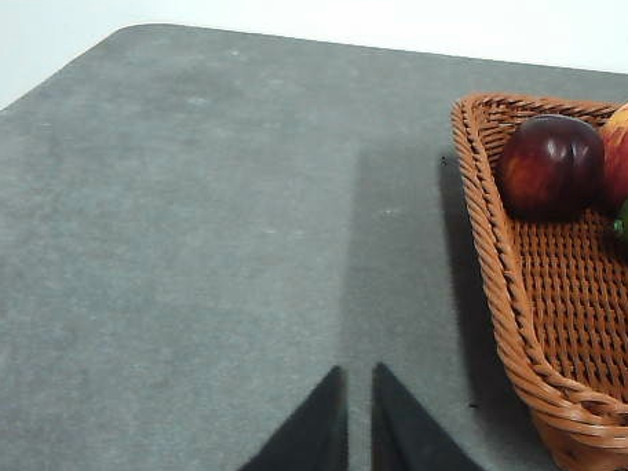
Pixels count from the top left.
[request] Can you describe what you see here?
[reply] A brown woven basket with a dark red-purple fruit and other partly visible produce sits at the right of a mostly bare grey surface, with dark gripper fingertips at the bottom.
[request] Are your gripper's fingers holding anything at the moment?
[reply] No, nothing is held
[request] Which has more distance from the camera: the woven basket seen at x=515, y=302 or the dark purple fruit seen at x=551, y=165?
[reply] dark purple fruit
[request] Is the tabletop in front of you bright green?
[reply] No, it's grey
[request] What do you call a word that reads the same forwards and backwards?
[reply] It is called a palindrome.
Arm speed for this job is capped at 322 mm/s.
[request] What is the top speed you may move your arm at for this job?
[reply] My arm speed is capped at 322 mm/s.
